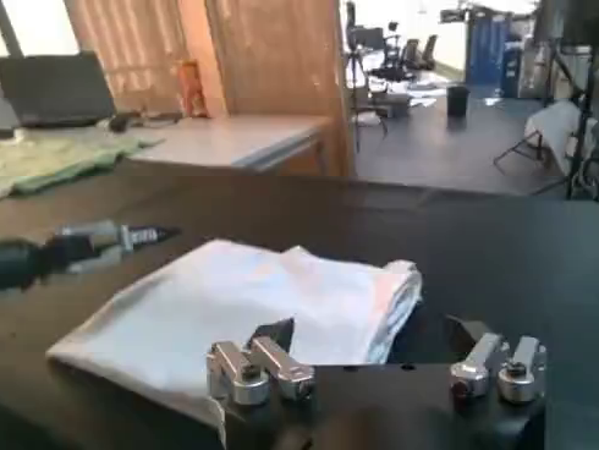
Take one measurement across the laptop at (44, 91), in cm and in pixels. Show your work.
Physical size ≈ 38.0 cm
Opposite edges: (4, 93), (108, 88)
Apparent size = √((108 - 4)² + (93 - 88)²) = 104 px
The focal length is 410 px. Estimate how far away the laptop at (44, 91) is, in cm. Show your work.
Distance from the camera = focal length × physical size / apparent size = 410 × 38.0 / 104 = 149.8 cm
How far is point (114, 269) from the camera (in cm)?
53.3
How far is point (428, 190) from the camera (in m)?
0.721
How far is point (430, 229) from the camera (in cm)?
58.0
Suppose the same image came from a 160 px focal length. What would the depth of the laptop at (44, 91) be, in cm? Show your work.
Distance from the camera = focal length × physical size / apparent size = 160 × 38.0 / 104 = 58.5 cm
